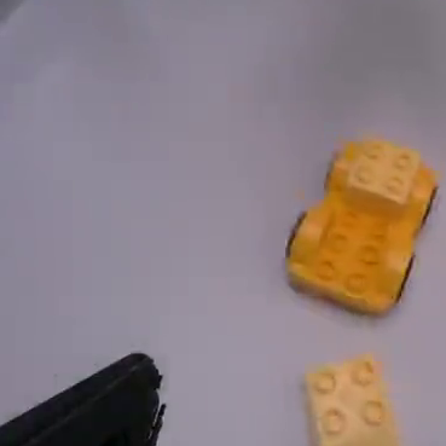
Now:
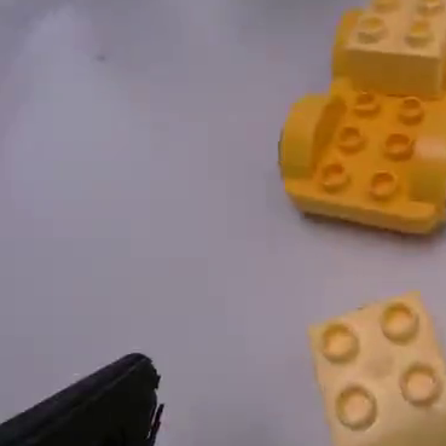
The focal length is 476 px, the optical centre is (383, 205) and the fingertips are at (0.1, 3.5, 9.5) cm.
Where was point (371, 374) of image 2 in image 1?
[344, 403]
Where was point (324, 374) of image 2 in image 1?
[315, 400]
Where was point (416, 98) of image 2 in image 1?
[383, 221]
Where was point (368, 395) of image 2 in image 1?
[341, 416]
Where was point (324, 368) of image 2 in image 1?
[315, 396]
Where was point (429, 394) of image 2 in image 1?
[378, 419]
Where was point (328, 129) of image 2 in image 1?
[325, 235]
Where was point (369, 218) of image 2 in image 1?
[345, 299]
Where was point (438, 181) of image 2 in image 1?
[395, 285]
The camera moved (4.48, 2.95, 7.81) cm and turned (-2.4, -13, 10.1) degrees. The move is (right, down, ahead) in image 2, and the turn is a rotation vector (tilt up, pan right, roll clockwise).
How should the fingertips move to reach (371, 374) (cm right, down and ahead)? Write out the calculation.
Match in image 1: (344, 403)
Lens distortion: small
Without the rotation = (344, 403) rotated by (2.4, 13, -10.1) degrees = (486, 377)
Parallax in x = 486 - 371 = 115 px
Pixels from centre = 486 - 383 = 103 px
Depth = (focal length · move right - pixels from centre · move ahead) / parallax = (476 · 4.48 - 103 · 7.81) / 115 = (2132.48 - 804.43) / 115 = 1328.05 / 115 = 11.5 cm
Right of the camera = (x - centre x) · depth / focal length = (371 - 383) · 11.5 / 476 = -0.3 cm
Down from the camera = (y - centre y) · depth / focal length = (374 - 205) · 11.5 / 476 = 4.1 cm
Offset = (right, down, depth) - fingertips = (-0.3, 4.1, 11.5) - (0.1, 3.5, 9.5) = (-0.4, 0.6, 2.0) cm
If I closed now, would that point be between the fingertips? no
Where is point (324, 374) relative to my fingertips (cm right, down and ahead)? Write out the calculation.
Match in image 1: (315, 400)
Lens distortion: small
Without the rotation = (315, 400) rotated by (2.4, 13, -10.1) degrees = (456, 377)
Parallax in x = 456 - 324 = 132 px
Pixels from centre = 456 - 383 = 73 px
Depth = (focal length · move right - pixels from centre · move ahead) / parallax = (476 · 4.48 - 73 · 7.81) / 132 = (2132.48 - 570.13) / 132 = 1562.35 / 132 = 11.8 cm
Right of the camera = (x - centre x) · depth / focal length = (324 - 383) · 11.8 / 476 = -1.5 cm
Down from the camera = (y - centre y) · depth / focal length = (374 - 205) · 11.8 / 476 = 4.2 cm
Offset = (right, down, depth) - fingertips = (-1.5, 4.2, 11.8) - (0.1, 3.5, 9.5) = (-1.6, 0.7, 2.3) cm
If I closed now, would that point be between the fingertips? no
